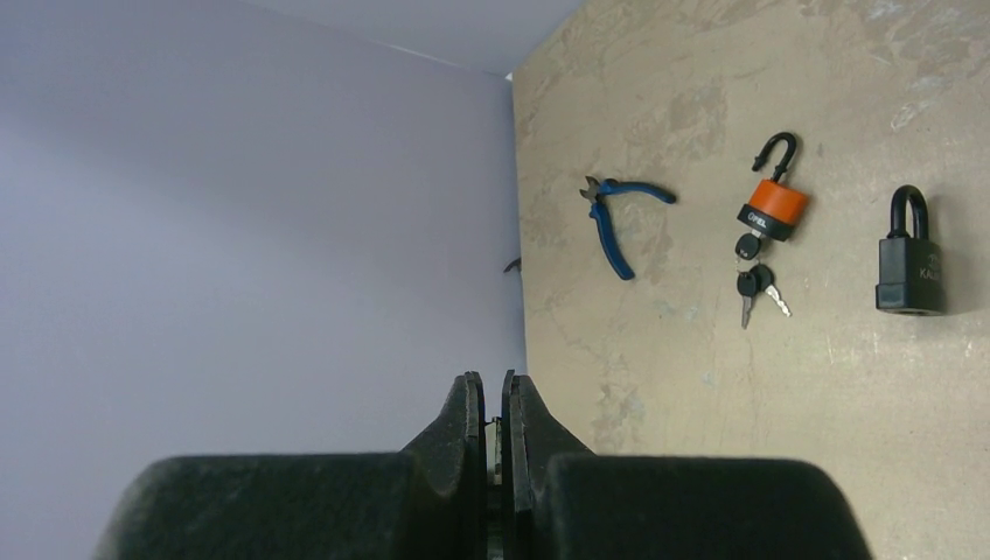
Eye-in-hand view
<question>The key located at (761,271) right or left of gripper?</question>
<answer>Right.</answer>
<question>Straight-line distance from the fingertips of the gripper to the black padlock: at most 20 cm?</question>
<answer>Nope.</answer>
